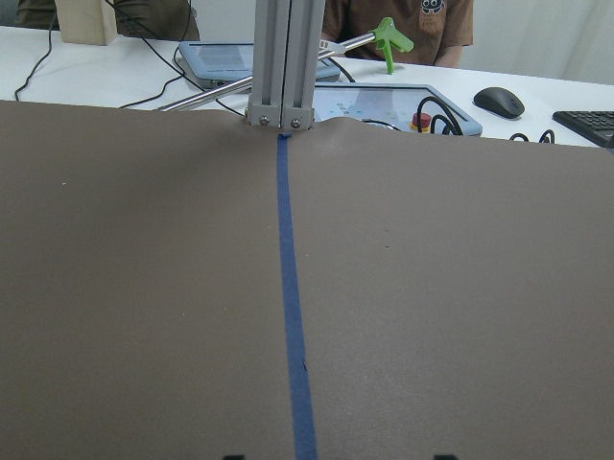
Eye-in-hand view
Query: Compared with the spot at (398, 180), is the spot at (547, 311) closer to the camera? True or false?
Result: true
Query: distance the spot at (31, 218) and the spot at (554, 201)
I need it in centimeters.
Result: 42.4 cm
Query: Please compute the straight-line distance between the spot at (398, 180) and the spot at (185, 178). I need it in centimeters.
Result: 18.6 cm
Query: Which sits further from the lens, the spot at (31, 218) or the spot at (256, 182)?
Result: the spot at (256, 182)
